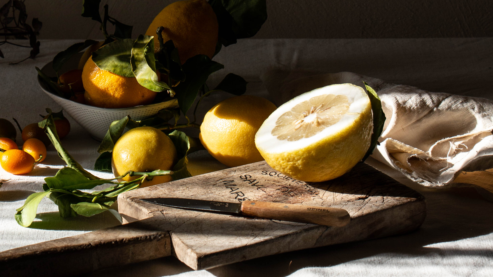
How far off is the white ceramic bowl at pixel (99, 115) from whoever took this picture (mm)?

The depth is 963 mm.

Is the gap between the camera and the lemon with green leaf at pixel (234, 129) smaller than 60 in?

Yes

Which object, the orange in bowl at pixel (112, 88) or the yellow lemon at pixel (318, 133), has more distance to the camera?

The farther one is the orange in bowl.

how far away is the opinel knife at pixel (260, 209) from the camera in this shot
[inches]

30 in.

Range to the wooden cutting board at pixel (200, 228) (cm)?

77 cm from the camera.

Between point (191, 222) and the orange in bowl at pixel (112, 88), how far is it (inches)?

approx 8 in

